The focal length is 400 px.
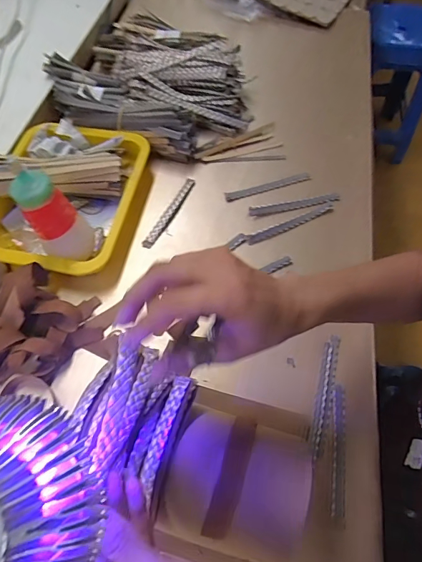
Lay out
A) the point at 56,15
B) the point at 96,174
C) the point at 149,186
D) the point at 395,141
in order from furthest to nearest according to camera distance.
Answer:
the point at 395,141 > the point at 56,15 > the point at 149,186 > the point at 96,174

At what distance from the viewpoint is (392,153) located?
1612mm

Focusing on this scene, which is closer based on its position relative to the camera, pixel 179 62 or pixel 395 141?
pixel 179 62

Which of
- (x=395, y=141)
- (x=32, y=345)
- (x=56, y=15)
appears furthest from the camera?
(x=395, y=141)

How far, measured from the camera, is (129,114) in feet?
2.001

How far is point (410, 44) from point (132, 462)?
1.467m

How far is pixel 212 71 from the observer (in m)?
0.630

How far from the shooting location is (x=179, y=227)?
57.3 cm

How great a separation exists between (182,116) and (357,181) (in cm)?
27.7

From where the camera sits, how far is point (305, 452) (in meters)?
0.353

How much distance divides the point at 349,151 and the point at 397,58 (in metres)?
0.908

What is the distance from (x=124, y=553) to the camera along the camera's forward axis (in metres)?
0.220

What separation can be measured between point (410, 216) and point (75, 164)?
134.3 cm

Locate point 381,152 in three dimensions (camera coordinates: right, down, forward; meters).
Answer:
(0.677, -0.510, 1.600)

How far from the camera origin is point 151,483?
307 millimetres

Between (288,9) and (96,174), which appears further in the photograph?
(288,9)

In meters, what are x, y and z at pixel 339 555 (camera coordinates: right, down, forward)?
(0.124, 0.266, 0.390)

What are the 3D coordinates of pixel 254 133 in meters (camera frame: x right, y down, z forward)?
(0.071, -0.241, 0.659)

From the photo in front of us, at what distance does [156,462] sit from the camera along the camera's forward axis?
313 mm

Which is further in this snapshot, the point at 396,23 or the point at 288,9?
the point at 396,23

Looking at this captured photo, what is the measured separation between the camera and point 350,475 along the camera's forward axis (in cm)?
42.1

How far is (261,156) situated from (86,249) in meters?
0.314

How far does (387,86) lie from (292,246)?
4.564 ft
